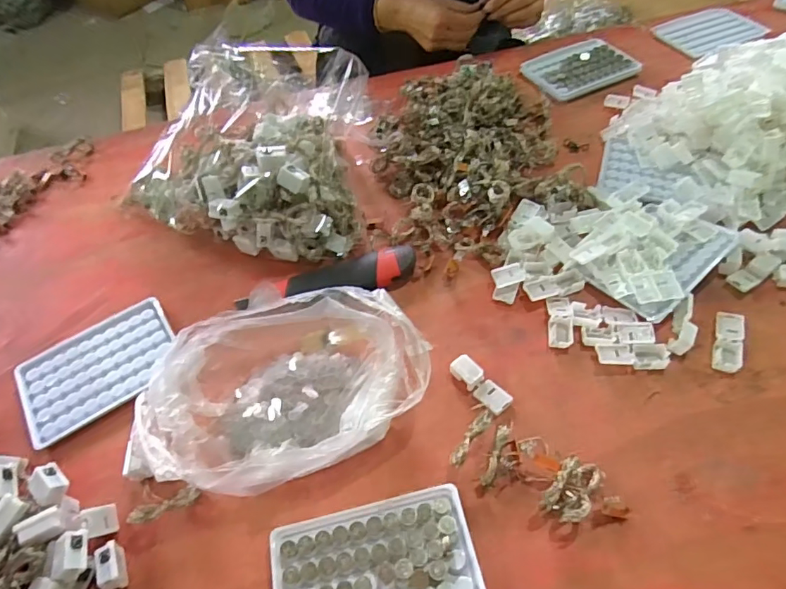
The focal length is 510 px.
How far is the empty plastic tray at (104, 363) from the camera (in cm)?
44.9
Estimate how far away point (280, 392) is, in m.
0.36
